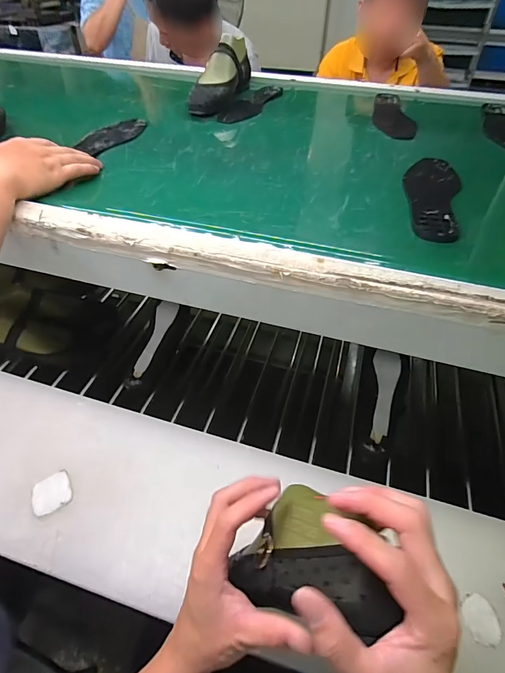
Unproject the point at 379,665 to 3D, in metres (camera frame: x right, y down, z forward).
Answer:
(0.080, 0.208, 0.238)

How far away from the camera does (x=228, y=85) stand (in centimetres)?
78.0

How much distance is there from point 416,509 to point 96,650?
3.834ft

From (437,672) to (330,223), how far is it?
0.420 m

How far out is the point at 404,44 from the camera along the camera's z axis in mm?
1149

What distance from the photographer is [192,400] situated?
71.9cm

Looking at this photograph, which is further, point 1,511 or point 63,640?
point 63,640

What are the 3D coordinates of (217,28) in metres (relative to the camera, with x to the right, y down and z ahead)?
(-0.104, -0.919, 1.124)

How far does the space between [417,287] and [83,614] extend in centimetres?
121.8

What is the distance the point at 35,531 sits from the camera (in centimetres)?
50.2

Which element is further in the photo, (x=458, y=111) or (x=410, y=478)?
(x=458, y=111)

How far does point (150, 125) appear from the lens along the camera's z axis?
0.705 metres

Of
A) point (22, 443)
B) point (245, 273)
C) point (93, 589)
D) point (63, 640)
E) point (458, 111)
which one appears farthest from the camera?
point (63, 640)

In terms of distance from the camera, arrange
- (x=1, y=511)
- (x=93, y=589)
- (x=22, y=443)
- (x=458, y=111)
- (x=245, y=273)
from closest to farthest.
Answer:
(x=245, y=273), (x=93, y=589), (x=1, y=511), (x=22, y=443), (x=458, y=111)

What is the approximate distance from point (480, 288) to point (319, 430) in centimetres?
39.4

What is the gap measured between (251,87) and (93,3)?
876 mm

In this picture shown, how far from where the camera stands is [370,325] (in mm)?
435

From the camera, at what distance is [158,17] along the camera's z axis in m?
1.053

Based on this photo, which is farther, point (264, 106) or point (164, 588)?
point (264, 106)

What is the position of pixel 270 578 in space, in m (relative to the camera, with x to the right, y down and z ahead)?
(0.016, 0.211, 0.329)

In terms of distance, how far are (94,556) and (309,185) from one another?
1.903 ft

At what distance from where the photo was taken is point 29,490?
53.4 cm

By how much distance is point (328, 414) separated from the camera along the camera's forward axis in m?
0.699
